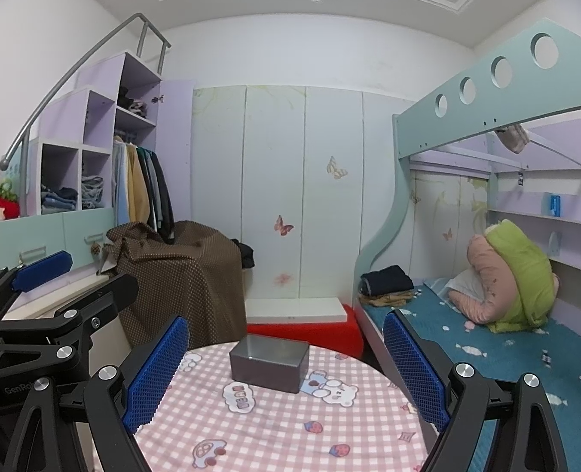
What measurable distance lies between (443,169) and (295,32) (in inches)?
59.17

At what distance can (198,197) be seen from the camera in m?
1.72

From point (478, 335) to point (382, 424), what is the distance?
3.611ft

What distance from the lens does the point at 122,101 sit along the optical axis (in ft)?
3.87

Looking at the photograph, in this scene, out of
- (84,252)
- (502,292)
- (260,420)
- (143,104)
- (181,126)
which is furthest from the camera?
(181,126)

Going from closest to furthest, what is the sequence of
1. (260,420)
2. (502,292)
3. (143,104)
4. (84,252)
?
(260,420) < (84,252) < (502,292) < (143,104)

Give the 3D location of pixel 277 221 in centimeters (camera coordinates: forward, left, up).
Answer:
(176.0, 8.4, 9.4)

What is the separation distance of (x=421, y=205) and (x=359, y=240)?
1.769 feet

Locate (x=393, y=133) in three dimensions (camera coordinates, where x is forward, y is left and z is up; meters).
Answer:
(1.688, -0.729, 0.730)

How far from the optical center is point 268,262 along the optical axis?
5.881 feet

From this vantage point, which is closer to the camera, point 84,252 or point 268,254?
point 84,252

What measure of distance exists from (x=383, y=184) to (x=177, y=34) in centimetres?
201.2

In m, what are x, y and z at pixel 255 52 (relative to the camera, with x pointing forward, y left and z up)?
(1.609, 0.244, 1.355)

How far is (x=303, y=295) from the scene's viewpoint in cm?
182.6

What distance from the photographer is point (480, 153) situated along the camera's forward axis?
4.209 feet

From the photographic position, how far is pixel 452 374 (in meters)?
0.07

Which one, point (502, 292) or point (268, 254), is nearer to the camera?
point (502, 292)

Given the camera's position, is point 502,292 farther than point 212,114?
No

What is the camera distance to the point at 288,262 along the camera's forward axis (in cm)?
179.6

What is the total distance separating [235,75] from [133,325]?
171.2 centimetres

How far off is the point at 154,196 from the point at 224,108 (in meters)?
0.77

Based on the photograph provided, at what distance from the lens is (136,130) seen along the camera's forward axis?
1.51m

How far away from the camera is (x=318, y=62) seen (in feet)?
5.36
